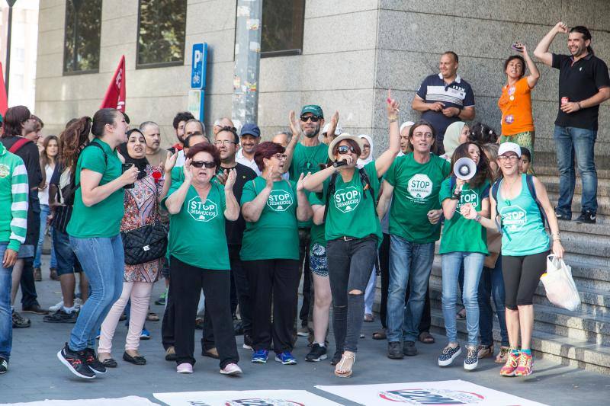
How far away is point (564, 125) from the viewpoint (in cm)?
989

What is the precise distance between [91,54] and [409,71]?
9206 mm

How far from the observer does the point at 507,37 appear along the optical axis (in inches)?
474

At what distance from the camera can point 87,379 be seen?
21.9 ft

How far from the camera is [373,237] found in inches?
293

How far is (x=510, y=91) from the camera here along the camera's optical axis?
1070cm

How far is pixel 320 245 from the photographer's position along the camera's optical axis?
7793mm

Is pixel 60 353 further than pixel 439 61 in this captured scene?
No

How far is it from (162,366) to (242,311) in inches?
37.9

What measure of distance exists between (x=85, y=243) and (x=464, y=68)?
22.0 ft

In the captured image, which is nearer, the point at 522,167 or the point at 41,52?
the point at 522,167

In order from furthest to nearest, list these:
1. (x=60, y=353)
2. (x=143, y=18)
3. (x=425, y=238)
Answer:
(x=143, y=18) > (x=425, y=238) > (x=60, y=353)

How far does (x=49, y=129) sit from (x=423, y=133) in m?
13.6

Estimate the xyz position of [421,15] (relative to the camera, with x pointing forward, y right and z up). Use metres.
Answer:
(11.50, 1.46, 2.36)

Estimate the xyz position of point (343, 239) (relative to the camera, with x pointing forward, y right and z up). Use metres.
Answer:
(7.40, 0.31, -0.30)

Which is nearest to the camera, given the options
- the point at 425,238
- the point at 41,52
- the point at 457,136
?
the point at 425,238

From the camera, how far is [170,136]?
15586 mm

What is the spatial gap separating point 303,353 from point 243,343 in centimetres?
59

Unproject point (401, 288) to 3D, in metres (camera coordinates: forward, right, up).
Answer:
(7.97, 0.84, -0.74)

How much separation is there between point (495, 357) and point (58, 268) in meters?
4.32

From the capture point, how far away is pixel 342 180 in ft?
24.6

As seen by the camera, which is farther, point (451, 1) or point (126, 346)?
point (451, 1)

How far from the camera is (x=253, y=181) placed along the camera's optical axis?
7570mm
